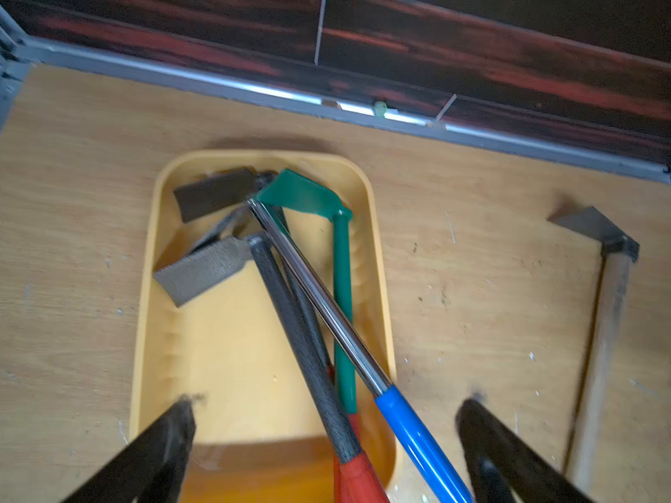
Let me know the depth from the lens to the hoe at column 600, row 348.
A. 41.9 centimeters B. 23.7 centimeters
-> A
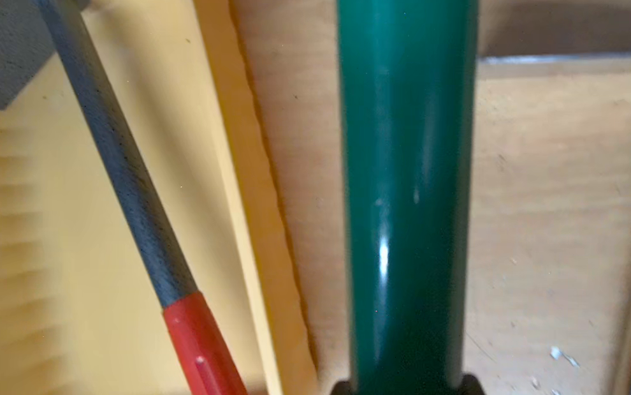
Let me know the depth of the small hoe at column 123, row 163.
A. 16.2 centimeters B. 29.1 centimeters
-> B
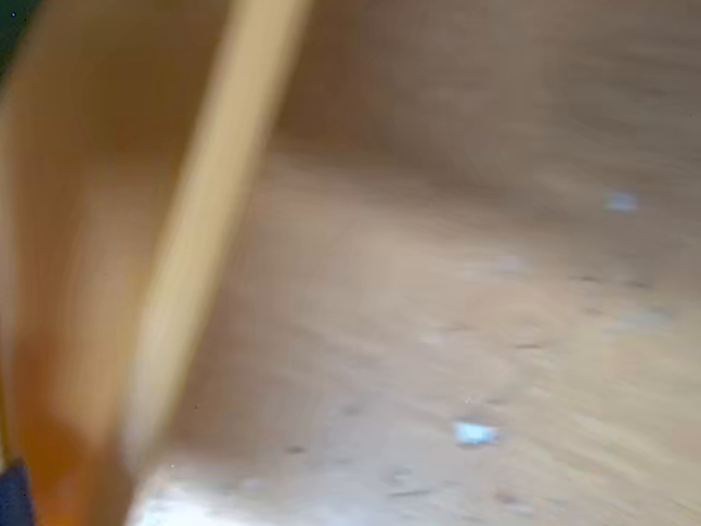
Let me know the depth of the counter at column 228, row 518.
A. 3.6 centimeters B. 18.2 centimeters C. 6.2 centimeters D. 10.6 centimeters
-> B
